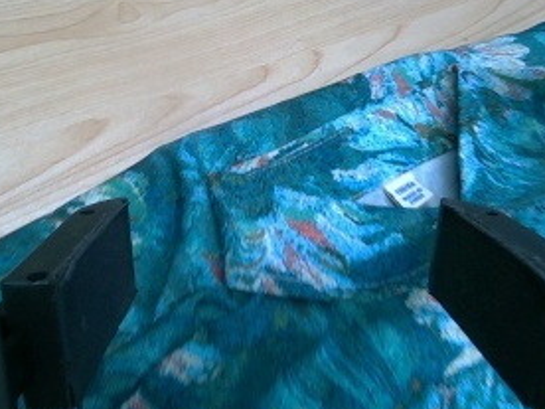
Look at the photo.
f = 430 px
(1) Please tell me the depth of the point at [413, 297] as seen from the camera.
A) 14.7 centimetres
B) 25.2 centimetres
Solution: A
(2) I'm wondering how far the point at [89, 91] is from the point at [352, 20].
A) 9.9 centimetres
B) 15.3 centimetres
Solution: B
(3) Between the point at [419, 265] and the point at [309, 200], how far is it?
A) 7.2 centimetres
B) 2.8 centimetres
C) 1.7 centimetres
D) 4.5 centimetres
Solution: D
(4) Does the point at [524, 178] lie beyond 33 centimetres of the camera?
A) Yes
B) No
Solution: B
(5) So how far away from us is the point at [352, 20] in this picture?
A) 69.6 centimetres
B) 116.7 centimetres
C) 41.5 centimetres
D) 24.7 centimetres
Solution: D
